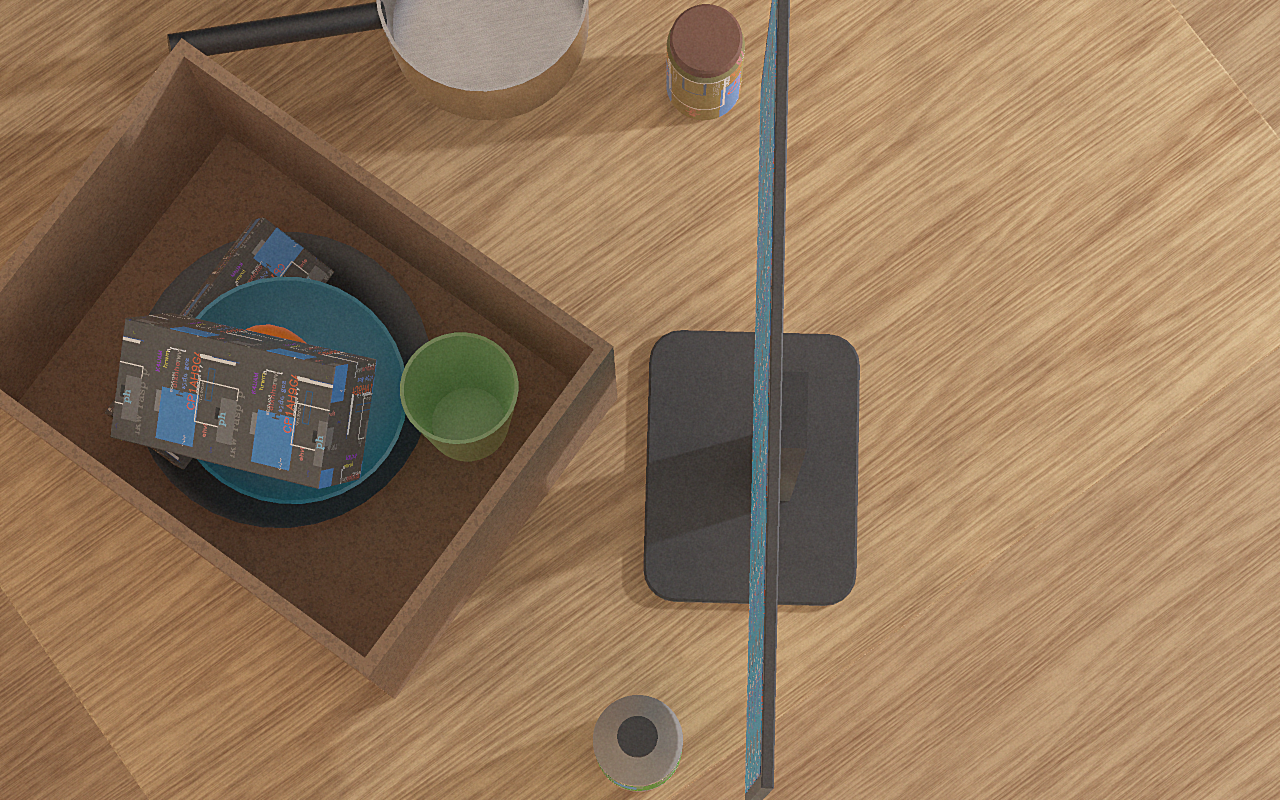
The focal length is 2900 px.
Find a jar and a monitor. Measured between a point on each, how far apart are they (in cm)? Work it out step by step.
Jar: pixel (704, 62), depth ≈ 225.4 cm
Monitor: pixel (720, 447), depth ≈ 232.7 cm
Gap in the image plane ≈ 30.1 cm
Depth gap = 232.7 − 225.4 = 7.3 cm
Straight-line distance = √(gap in the image plane² + depth gap²) = √(30.1² + 7.3²) = 31.0 cm
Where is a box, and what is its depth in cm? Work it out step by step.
Pixel: (243, 399)
Edges: (118, 372), (366, 428)
Size in the image = √((366 − 118)² + (428 − 372)²) = 254 px
Real size ≈ 18.9 cm
Depth = focal length × real size ÷ size in the image = 2900 × 18.9 ÷ 254 = 215.8 cm
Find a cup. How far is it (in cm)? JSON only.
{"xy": [460, 394], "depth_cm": 229.7}
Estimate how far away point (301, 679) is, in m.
2.307
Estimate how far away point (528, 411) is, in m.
2.340
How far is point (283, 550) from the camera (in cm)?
232.2
